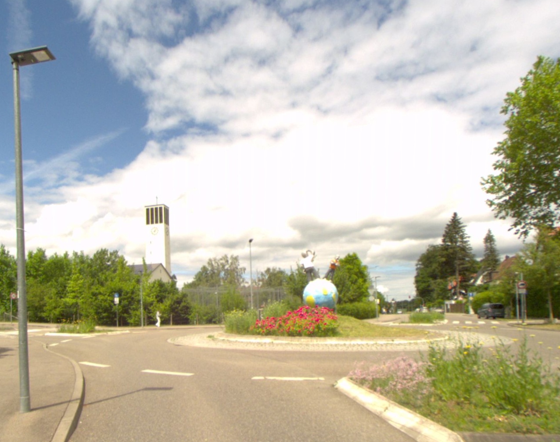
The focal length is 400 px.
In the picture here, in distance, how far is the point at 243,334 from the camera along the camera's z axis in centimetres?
1868

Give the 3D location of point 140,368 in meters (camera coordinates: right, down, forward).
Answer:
(-3.97, 4.08, 10.26)

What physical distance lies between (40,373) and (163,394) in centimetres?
389

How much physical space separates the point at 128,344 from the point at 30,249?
1348 inches

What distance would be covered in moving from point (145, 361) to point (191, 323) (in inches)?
1147

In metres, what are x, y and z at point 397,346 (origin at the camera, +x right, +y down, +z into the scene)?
(4.50, 4.95, 15.90)

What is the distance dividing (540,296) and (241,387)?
43.1 meters

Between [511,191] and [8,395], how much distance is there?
44.6 meters

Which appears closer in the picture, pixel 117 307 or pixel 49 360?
pixel 49 360

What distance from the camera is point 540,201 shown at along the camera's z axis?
39.3 m

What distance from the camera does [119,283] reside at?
37061 millimetres

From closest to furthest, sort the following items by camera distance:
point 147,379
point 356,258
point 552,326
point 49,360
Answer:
point 147,379 → point 49,360 → point 552,326 → point 356,258

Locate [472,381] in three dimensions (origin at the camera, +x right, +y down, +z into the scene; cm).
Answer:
(245, 211, 534)

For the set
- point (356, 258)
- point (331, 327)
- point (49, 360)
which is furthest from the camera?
point (356, 258)

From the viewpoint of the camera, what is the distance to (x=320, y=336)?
1699 cm

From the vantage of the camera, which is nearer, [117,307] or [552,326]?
[552,326]

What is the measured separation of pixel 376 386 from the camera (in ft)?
19.6

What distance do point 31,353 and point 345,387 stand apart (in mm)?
11889

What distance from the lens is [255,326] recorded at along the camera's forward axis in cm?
1842

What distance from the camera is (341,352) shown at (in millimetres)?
13687

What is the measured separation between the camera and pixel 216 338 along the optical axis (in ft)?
65.0

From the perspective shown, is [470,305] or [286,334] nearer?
[286,334]

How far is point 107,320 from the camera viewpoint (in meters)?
35.5
